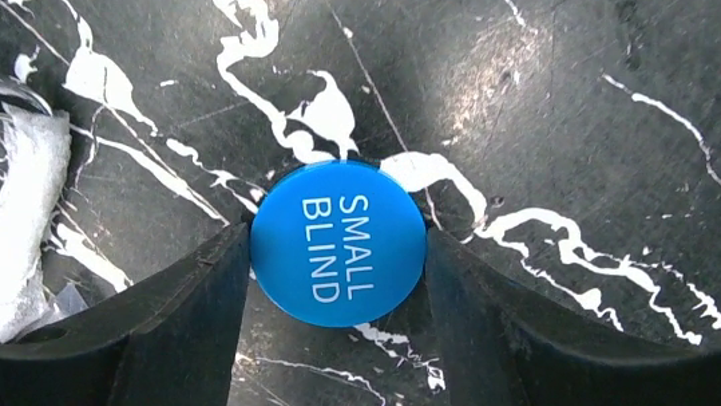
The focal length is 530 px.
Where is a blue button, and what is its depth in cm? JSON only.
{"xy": [336, 245], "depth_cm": 14.6}
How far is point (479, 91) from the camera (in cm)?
14.1
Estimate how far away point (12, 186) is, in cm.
13.5
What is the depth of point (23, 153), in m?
0.130
